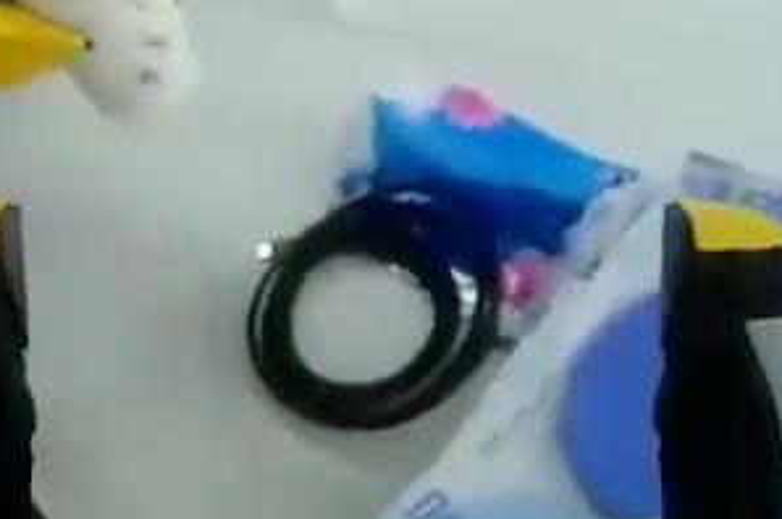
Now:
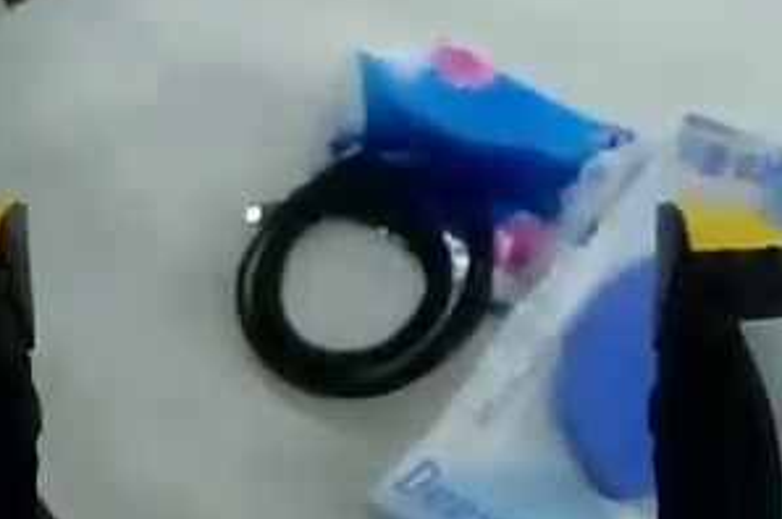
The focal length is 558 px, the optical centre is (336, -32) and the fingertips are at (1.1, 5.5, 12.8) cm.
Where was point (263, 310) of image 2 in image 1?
[273, 345]
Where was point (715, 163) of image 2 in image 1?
[719, 195]
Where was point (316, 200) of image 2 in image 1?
[326, 238]
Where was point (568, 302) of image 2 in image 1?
[572, 337]
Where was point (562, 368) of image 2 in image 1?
[569, 399]
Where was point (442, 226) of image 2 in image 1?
[450, 263]
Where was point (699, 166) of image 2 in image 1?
[704, 196]
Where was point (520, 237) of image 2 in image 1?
[527, 273]
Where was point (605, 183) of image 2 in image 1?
[609, 220]
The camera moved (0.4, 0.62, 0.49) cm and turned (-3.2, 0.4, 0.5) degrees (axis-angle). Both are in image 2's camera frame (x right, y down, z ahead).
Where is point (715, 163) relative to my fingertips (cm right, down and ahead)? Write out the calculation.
In image 1: (719, 195)
Lens distortion: too large to triangulate
Depth ≈ 19.2 cm
Right of the camera ≈ 16.6 cm
Down from the camera ≈ 8.6 cm
Offset = (right, down, depth) - fingertips = (16.6, 8.6, 19.2) - (1.1, 5.5, 12.8) = (15.5, 3.1, 6.4) cm
Between the fingers? no
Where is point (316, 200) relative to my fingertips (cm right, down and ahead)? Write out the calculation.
In image 1: (326, 238)
Lens distortion: too large to triangulate
Depth ≈ 24.3 cm
Right of the camera ≈ -0.9 cm
Down from the camera ≈ 10.8 cm
Offset = (right, down, depth) - fingertips = (-0.9, 10.8, 24.3) - (1.1, 5.5, 12.8) = (-2.0, 5.3, 11.5) cm
Between the fingers? no
